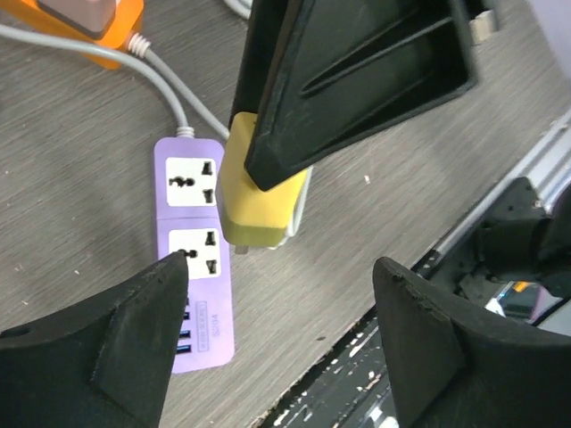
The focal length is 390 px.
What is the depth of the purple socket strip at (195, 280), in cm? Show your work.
Real size ≈ 15.7 cm
Endpoints: (186, 137), (201, 368)
Size in pixels = √((201 − 186)² + (368 − 137)²) = 231 px
Depth = focal length × real size ÷ size in pixels = 390 × 15.7 ÷ 231 = 26.5 cm
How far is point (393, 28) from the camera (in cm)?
11.9
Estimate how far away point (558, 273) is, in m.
0.304
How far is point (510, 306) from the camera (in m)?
0.423
